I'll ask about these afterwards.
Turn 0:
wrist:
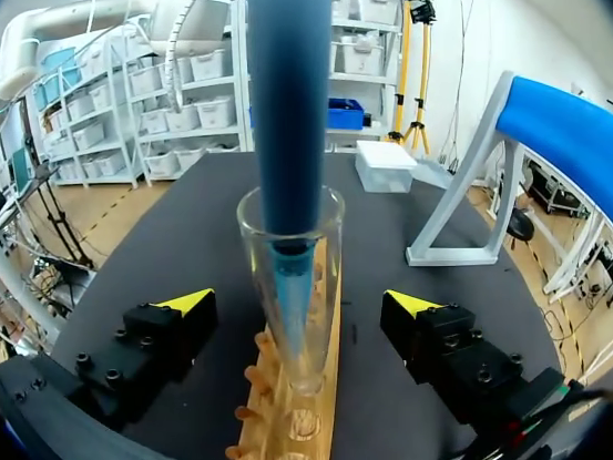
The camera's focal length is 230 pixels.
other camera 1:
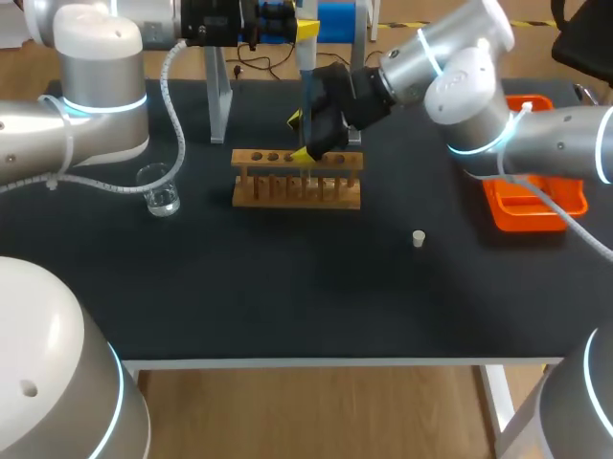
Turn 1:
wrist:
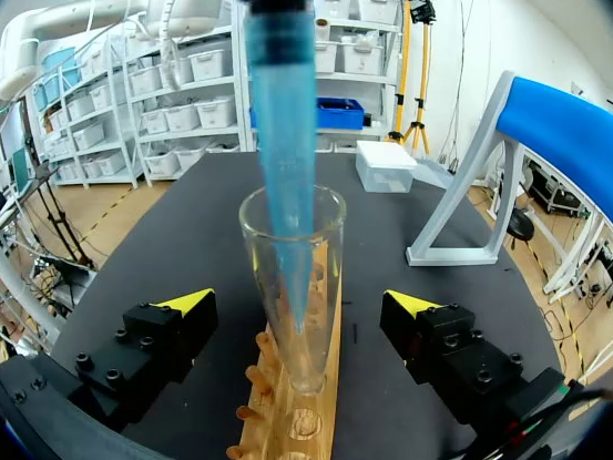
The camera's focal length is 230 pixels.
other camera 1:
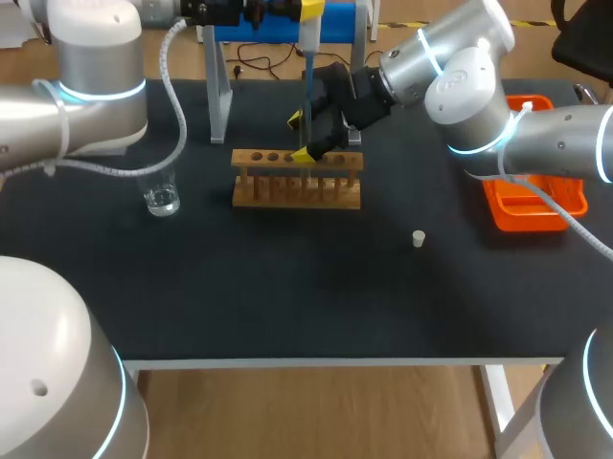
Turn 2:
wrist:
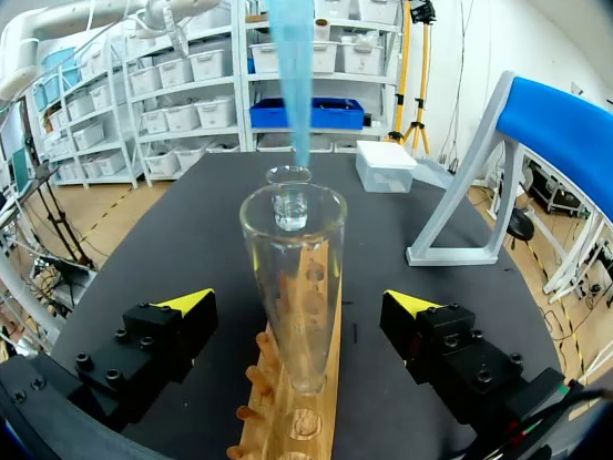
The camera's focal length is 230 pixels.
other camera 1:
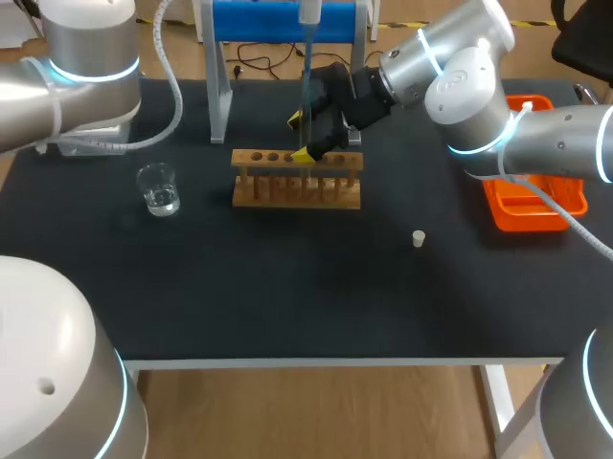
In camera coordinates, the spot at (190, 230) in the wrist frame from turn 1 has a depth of 36.0 centimeters.
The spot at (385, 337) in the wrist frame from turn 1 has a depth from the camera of 22.3 centimeters.
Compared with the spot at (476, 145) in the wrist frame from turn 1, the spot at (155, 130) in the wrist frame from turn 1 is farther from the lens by 154.8 centimeters.
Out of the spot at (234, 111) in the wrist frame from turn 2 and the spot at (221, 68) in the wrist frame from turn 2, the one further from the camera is the spot at (234, 111) in the wrist frame from turn 2.
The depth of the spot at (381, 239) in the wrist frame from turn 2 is 34.5 centimeters.
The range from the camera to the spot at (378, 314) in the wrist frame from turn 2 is 24.5 centimeters.
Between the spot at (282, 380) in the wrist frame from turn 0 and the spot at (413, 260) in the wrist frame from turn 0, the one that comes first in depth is the spot at (282, 380) in the wrist frame from turn 0.
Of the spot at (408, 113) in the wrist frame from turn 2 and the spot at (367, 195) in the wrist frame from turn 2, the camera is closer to the spot at (367, 195) in the wrist frame from turn 2.
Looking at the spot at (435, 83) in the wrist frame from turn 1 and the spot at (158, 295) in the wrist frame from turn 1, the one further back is the spot at (435, 83) in the wrist frame from turn 1.
